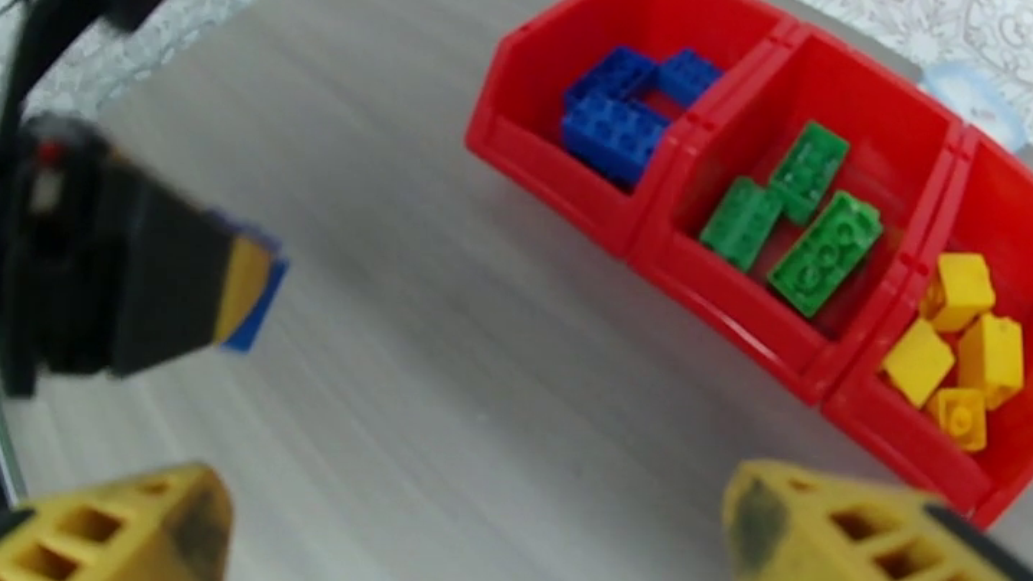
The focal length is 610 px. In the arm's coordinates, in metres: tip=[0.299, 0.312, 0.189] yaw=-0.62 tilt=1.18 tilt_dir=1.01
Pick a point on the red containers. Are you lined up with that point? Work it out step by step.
Red containers: at (718, 295)
Spot straight below the gripper: (553, 576)
Offset right in the picture ≈ 0.085 m
Offset up in the picture ≈ 0.115 m
Picture right, in the arm's axes = (cos(yaw), sin(yaw)) = (cos(-0.62), sin(-0.62)) = (0.814, -0.581)
Picture up, in the arm's axes = (-sin(yaw), cos(yaw)) = (0.581, 0.814)
Move = offset right · picture right + offset up · picture up = 0.085 · (0.814, -0.581) + 0.115 · (0.581, 0.814) = (0.136, 0.044) m
New position = tip + move = (0.299, 0.312) + (0.136, 0.044) = (0.435, 0.356) m
Length of the move = √(0.136² + 0.044²) = 0.143 m
Lined up (within 0.02 m)? 0.143 ≥ 0.02, so no
